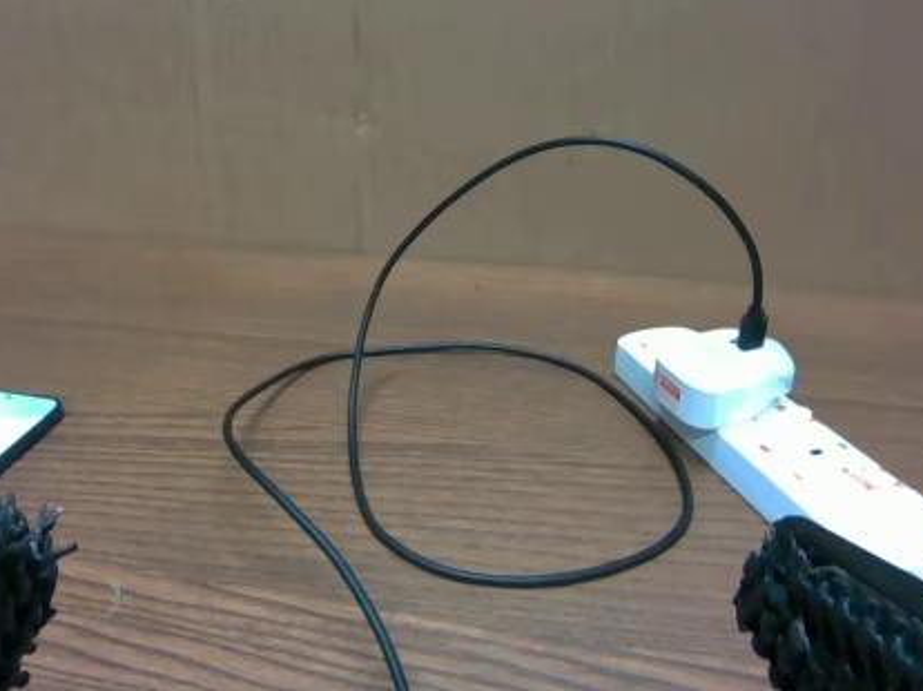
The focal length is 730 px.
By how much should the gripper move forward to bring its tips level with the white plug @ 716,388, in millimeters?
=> Still 244 mm.
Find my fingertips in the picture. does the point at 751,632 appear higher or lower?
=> In the picture, the point at 751,632 appears lower than the fingertips.
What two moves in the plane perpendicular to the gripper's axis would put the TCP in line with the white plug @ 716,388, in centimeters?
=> You'd move 15.3 cm right and 13.0 cm down.
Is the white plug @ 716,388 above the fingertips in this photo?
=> Yes.
